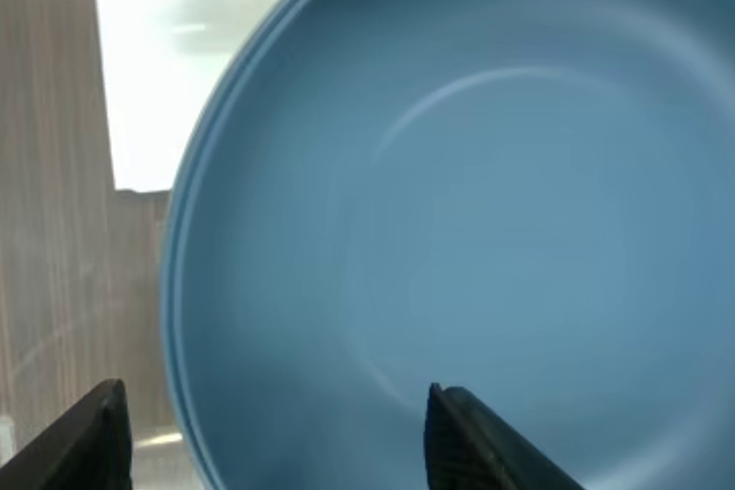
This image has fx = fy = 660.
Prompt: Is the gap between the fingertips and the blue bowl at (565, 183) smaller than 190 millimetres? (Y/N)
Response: Y.

